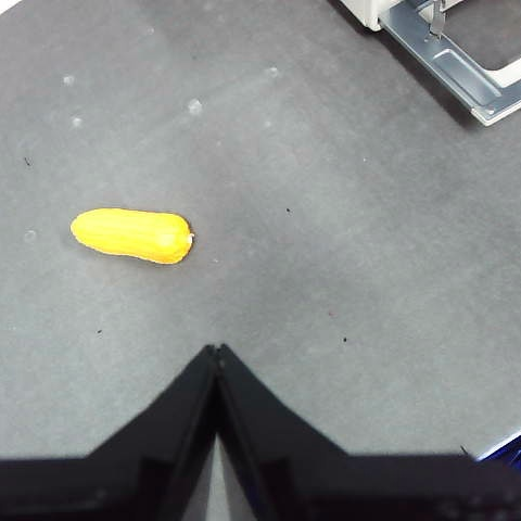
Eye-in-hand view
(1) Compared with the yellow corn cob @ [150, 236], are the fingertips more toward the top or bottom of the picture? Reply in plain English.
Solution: The fingertips are closer to the bottom edge than the yellow corn cob @ [150, 236].
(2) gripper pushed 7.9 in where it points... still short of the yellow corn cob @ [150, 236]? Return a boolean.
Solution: true
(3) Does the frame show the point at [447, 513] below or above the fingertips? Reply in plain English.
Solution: In the frame, the point at [447, 513] is below the fingertips.
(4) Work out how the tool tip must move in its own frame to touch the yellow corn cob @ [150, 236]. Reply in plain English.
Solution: In the end effector's frame, the offset from the fingertips to the yellow corn cob @ [150, 236] is 62 mm left, 67 mm down and 331 mm forward.
